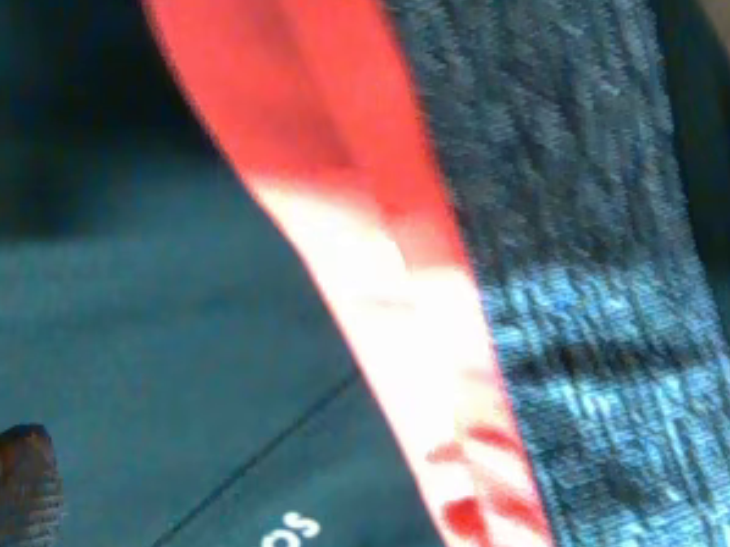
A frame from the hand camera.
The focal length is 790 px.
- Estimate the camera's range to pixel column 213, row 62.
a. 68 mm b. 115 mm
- b
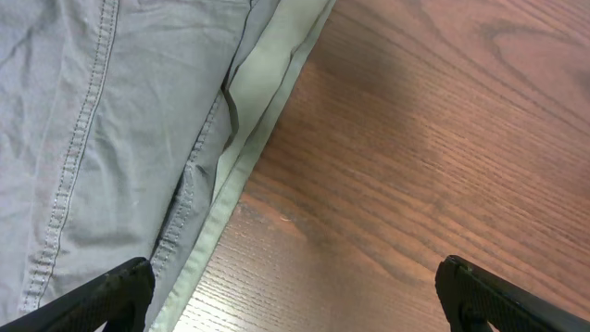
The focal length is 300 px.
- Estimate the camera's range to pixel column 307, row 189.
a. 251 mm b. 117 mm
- a
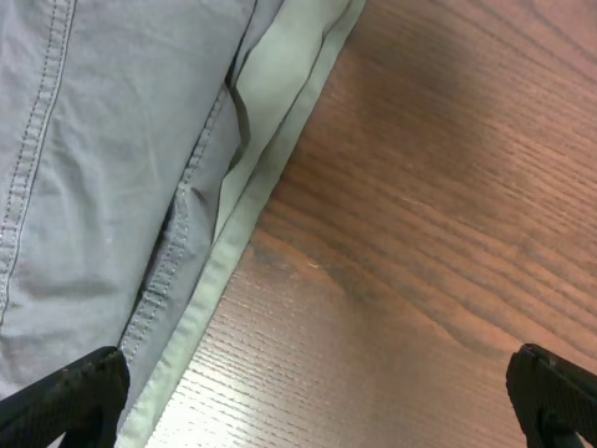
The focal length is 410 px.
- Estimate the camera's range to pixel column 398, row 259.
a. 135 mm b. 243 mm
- b
